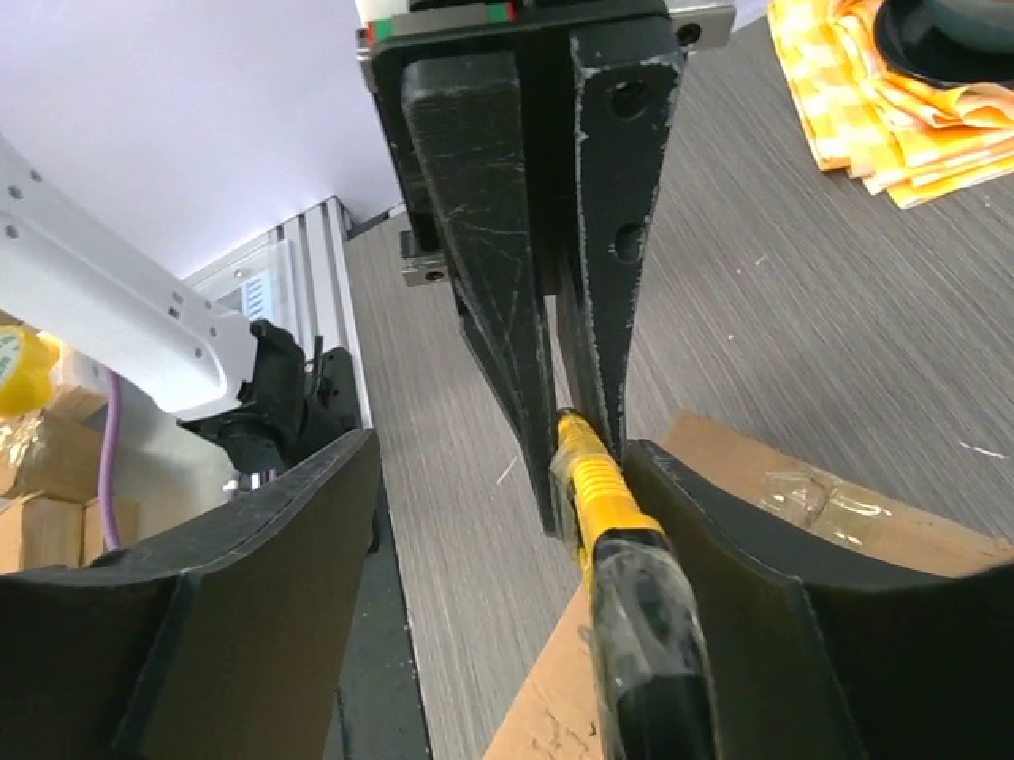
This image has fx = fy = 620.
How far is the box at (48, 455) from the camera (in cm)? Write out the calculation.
Real size ≈ 7.3 cm
Endpoints: (45, 495), (52, 416)
Apparent size = √((52 − 45)² + (495 − 416)²) = 79 px
Distance from the camera = focal length × real size / apparent size = 620 × 7.3 / 79 = 57.3 cm
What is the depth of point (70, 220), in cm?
30.2
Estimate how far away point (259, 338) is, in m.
0.42
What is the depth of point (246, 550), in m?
0.08
